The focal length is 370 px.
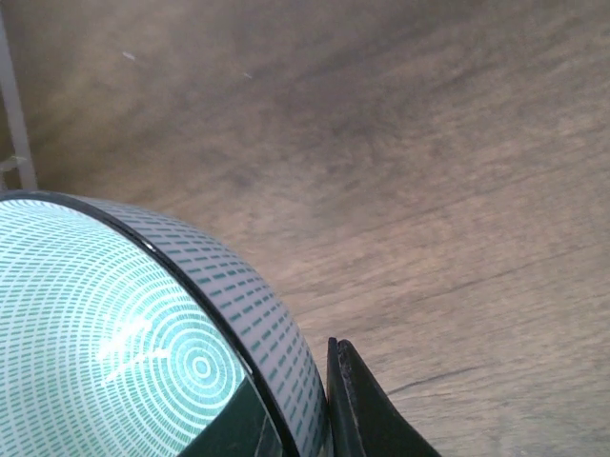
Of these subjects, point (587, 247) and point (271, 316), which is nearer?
point (271, 316)

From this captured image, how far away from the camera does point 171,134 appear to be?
261 millimetres

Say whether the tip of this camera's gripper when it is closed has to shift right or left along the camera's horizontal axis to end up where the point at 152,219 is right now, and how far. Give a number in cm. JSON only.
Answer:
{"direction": "left", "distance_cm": 3.1}

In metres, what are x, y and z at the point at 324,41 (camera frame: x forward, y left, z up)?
(0.231, -0.013, 0.117)

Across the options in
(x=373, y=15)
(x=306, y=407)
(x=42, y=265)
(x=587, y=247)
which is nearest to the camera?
(x=306, y=407)

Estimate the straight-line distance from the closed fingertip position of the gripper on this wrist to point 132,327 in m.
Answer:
0.064

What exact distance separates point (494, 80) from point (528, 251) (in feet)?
0.308

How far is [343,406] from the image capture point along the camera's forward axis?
0.062m

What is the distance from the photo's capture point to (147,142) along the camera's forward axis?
0.874 feet

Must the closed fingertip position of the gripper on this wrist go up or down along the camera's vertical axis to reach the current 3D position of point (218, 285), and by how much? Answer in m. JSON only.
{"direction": "up", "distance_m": 0.024}

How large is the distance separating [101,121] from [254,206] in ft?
0.479

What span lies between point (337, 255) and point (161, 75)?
0.183m

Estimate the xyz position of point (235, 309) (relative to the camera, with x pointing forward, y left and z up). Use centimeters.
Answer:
(6.5, 1.2, -1.4)

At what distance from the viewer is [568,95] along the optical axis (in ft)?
0.621

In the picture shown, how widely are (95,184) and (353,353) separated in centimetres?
26.5

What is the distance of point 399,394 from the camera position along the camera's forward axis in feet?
0.669

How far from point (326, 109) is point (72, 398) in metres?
0.190

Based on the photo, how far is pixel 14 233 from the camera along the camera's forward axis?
93 mm

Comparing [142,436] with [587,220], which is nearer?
[142,436]

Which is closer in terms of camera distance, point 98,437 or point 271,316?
point 271,316

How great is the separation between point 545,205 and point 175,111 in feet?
0.777

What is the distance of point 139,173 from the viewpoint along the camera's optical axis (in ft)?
0.875

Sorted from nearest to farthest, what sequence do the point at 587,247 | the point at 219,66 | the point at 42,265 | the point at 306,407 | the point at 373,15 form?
1. the point at 306,407
2. the point at 42,265
3. the point at 587,247
4. the point at 373,15
5. the point at 219,66

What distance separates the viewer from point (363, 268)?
0.704 ft

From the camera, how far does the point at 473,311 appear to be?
196 millimetres

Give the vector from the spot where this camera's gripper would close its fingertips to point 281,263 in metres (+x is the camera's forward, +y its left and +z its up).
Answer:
(0.134, 0.015, 0.013)

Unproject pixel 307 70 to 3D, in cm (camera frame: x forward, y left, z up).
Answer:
(23.3, -0.3, 9.9)
